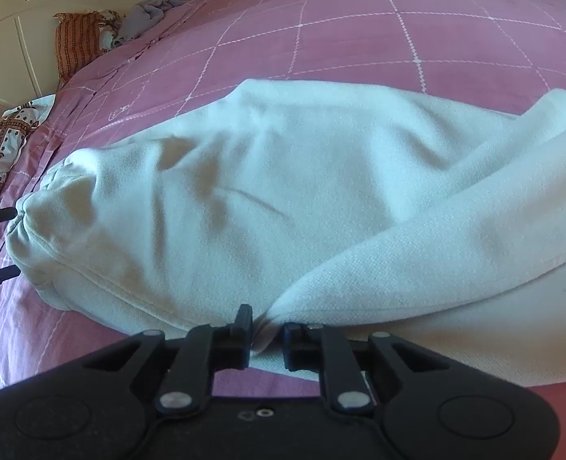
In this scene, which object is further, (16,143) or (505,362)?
(16,143)

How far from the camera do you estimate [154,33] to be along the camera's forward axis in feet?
2.631

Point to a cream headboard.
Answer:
(10,28)

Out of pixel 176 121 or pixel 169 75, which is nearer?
pixel 176 121

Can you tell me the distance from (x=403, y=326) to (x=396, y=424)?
0.084 metres

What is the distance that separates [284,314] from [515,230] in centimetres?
11.9

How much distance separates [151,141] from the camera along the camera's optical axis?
275mm

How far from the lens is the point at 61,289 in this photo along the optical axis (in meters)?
0.187

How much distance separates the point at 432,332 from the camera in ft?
0.388

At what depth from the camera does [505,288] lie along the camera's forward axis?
0.112 metres

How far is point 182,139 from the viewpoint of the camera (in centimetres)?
28.7

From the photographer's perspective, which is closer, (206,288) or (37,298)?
(206,288)

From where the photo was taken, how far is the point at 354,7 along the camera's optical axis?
0.384 meters

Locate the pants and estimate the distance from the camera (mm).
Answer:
(273, 194), 206 mm

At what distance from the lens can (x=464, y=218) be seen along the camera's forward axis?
0.401 feet

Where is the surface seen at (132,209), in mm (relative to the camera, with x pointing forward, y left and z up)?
(228, 124, 18)

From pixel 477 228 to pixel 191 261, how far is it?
0.171 m

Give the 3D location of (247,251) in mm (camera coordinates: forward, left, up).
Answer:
(186, 22, -13)

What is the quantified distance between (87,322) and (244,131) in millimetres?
215
